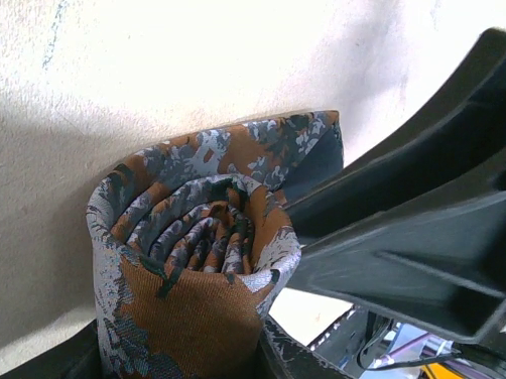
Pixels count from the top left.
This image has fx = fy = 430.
* **sideways offset of the fabric at (197,246) from fingertips:** 0.3 centimeters to the right.
* **the fabric at (197,246) depth along approach from the jaw tips:** 0.6 centimeters.
